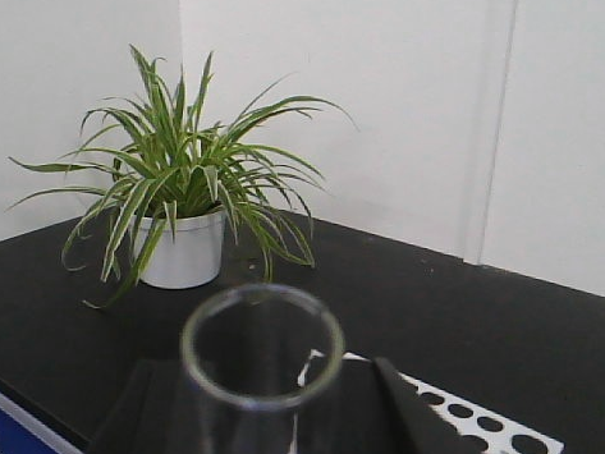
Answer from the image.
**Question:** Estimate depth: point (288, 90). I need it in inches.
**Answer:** 51.0 inches

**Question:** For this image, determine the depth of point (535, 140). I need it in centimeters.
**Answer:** 103.9 centimeters

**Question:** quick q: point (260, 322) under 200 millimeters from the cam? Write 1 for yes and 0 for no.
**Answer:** 1

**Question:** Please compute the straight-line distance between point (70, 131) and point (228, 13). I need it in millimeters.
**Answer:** 410 millimeters

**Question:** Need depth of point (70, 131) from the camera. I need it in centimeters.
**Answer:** 124.0 centimeters

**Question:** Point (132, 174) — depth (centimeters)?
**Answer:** 95.1 centimeters

